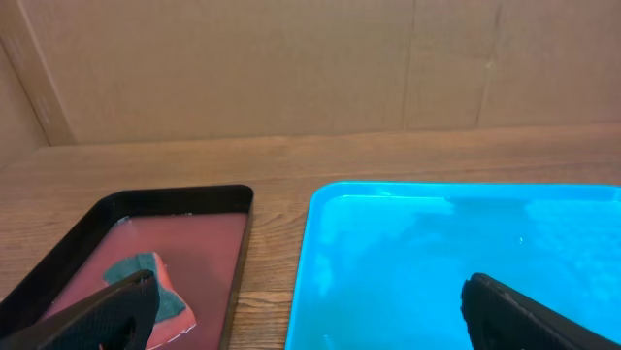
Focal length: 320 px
**Do you need to move left to be aligned with the tray at (456, 262)?**
no

**how far ahead of the gripper tips is the tray at (456, 262) along its axis**
173 mm

